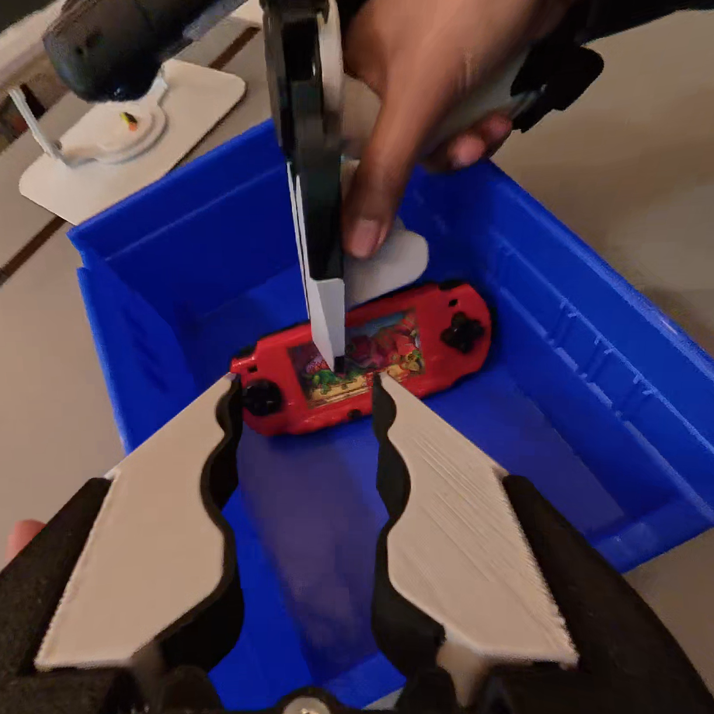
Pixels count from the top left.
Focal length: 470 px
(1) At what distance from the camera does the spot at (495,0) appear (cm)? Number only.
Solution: 18
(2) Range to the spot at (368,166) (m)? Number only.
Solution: 0.20
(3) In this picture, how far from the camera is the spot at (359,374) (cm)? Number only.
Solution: 27
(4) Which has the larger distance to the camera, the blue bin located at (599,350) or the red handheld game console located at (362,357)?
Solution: red handheld game console
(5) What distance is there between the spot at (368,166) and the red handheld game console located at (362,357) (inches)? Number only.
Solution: 4
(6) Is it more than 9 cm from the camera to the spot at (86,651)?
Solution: no
